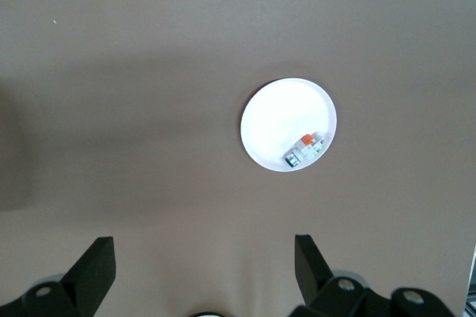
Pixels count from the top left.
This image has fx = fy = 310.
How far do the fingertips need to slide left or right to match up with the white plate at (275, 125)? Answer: right: 11.2 cm
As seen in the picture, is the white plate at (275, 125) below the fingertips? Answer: no
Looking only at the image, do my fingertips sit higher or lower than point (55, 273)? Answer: higher
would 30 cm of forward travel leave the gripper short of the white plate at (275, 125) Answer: yes
